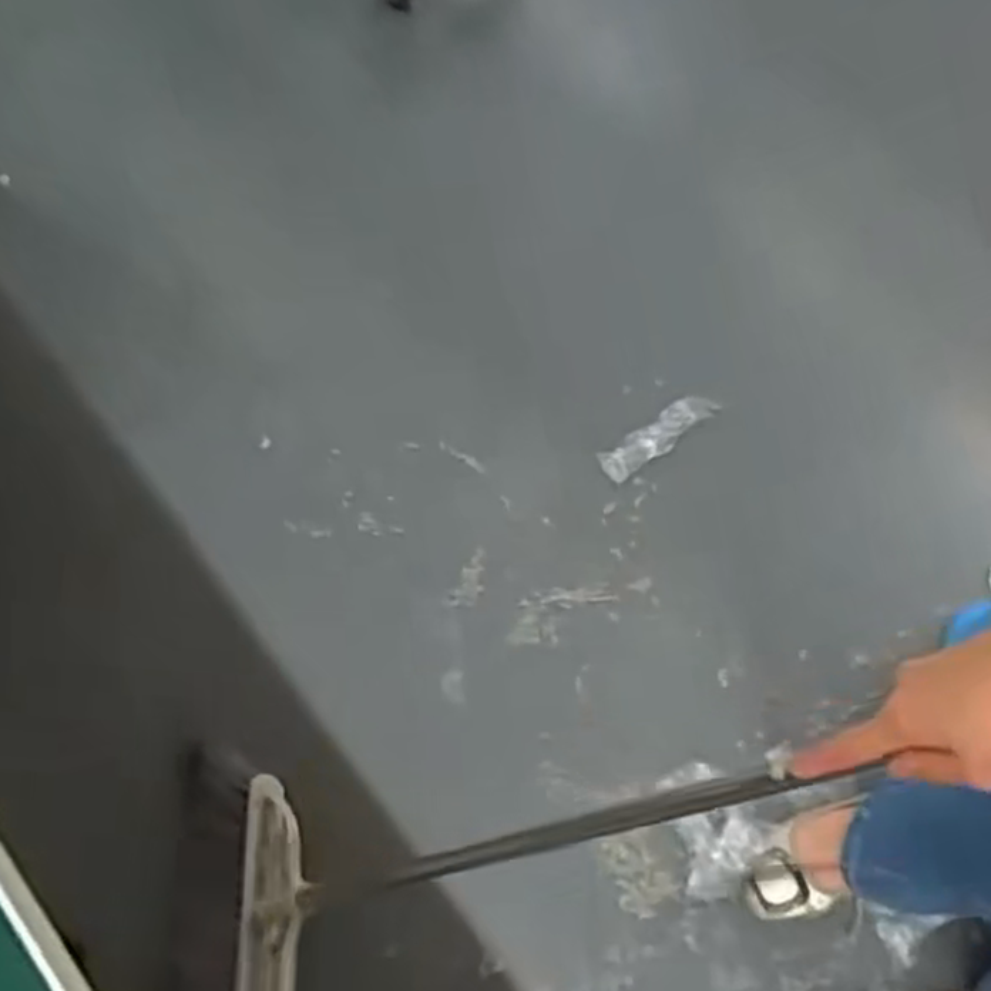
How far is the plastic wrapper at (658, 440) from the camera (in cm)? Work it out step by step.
Edges: (604, 473), (711, 399)
Actual span ~ 15.5 cm
Span in the image = sqrt((711 - 604)**2 + (473 - 399)**2) = 130 px
Focal length ~ 1020 px
Depth = focal length * actual span / span in the image = 1020 * 15.5 / 130 = 121.6 cm
